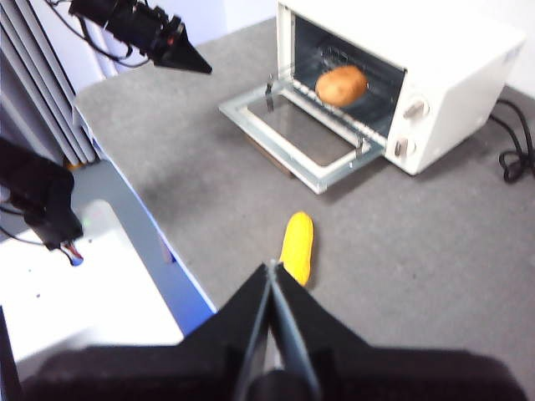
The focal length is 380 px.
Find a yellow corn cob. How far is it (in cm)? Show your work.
Position in the image: (296, 252)
Endpoints: (283, 246), (311, 249)
Span in pixels = sqrt((311 - 283)^2 + (249 - 246)^2) = 28 px
True span ≈ 4.1 cm
Distance from the camera = focal length * true span / span in pixels = 380 * 4.1 / 28 = 55.6 cm
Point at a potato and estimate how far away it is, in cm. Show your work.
Position in the image: (338, 87)
Endpoints: (319, 97), (364, 75)
Span in pixels = sqrt((364 - 319)^2 + (97 - 75)^2) = 50 px
True span ≈ 8.2 cm
Distance from the camera = focal length * true span / span in pixels = 380 * 8.2 / 50 = 62.3 cm
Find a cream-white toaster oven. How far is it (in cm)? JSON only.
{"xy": [435, 63], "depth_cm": 52.4}
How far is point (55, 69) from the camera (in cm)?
138.7
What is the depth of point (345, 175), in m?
0.614
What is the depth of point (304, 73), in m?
0.788
